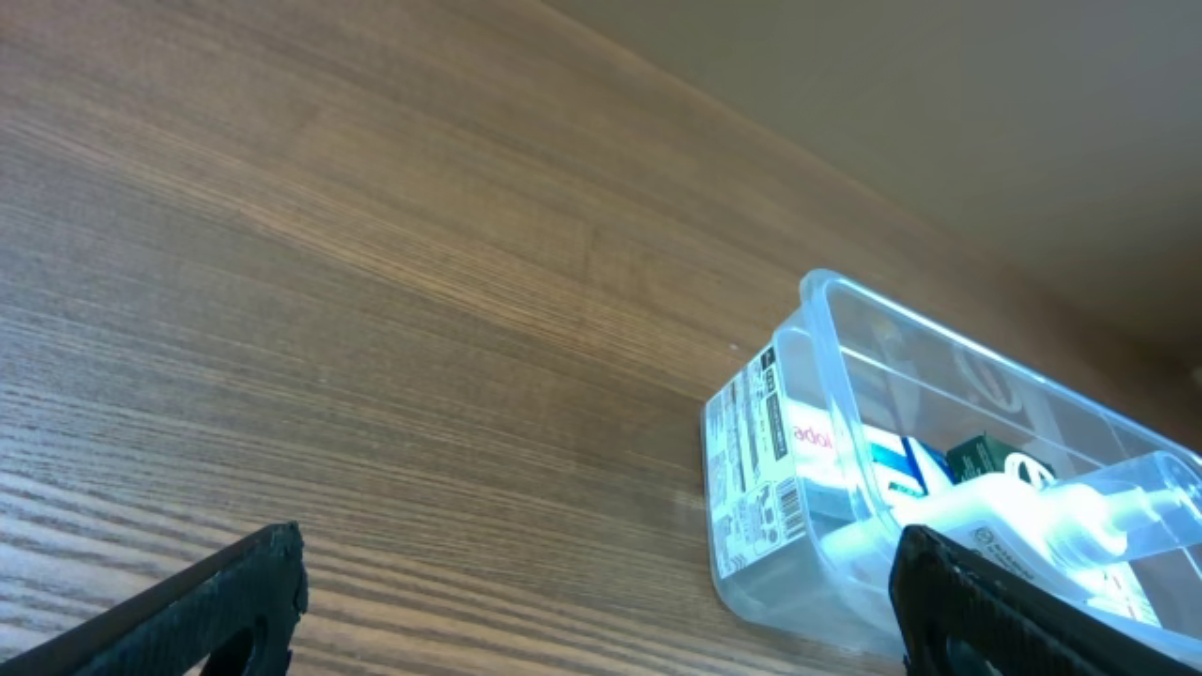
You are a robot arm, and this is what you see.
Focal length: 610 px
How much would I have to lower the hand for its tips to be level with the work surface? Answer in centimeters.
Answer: 13.1 centimeters
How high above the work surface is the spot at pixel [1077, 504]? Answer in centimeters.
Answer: 11.7 centimeters
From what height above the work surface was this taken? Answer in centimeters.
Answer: 21.5 centimeters
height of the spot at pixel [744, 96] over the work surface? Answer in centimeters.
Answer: 1.6 centimeters
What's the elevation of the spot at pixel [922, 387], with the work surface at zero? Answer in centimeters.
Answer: 6.9 centimeters
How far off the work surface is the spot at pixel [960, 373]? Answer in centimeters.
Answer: 8.5 centimeters
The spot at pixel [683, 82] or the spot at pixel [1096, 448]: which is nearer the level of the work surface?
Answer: the spot at pixel [683, 82]
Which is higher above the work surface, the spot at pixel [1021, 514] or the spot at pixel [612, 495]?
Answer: the spot at pixel [1021, 514]
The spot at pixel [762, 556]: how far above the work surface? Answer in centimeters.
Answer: 4.1 centimeters
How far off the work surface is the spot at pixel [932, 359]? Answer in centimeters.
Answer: 8.6 centimeters
